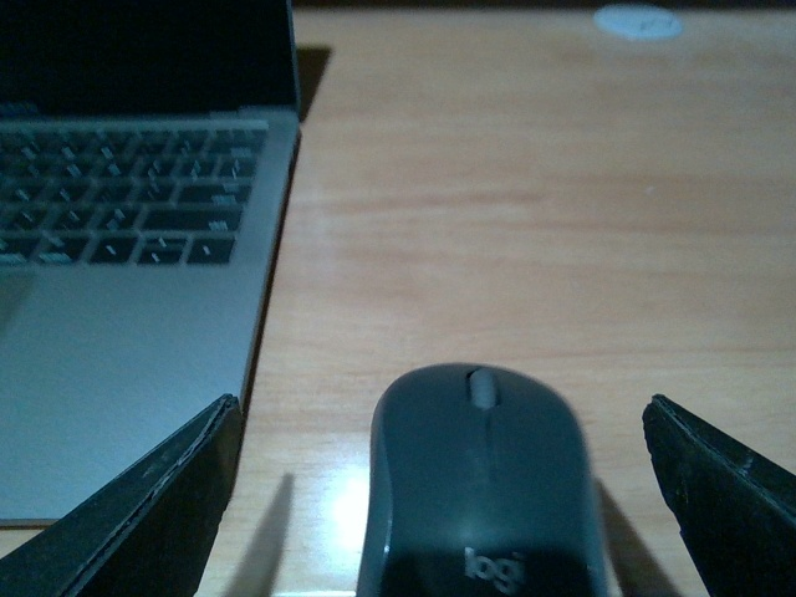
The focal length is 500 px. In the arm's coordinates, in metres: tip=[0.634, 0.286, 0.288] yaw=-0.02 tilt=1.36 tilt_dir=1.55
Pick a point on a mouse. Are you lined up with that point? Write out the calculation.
Mouse: pixel (481, 485)
Where the gripper would land, going straight down: (433, 456)
Gap right in the image ~ 0.010 m
Gap up in the image ~ -0.007 m
Image right, in the arm's axes = (cos(yaw), sin(yaw)) = (cos(-0.02), sin(-0.02)) = (1.000, -0.020)
Image up, in the arm's axes = (-sin(yaw), cos(yaw)) = (0.020, 1.000)
Move = gap right * image right + gap up * image up = 0.010 * (1.000, -0.020) + (-0.007) * (0.020, 1.000) = (0.010, -0.007) m
New position = tip + move = (0.634, 0.286) + (0.010, -0.007) = (0.644, 0.279) m
Distance to move = sqrt(0.010**2 + (-0.007)**2) = 0.012 m
Lined up (within 0.02 m)? 0.012 < 0.02, so yes
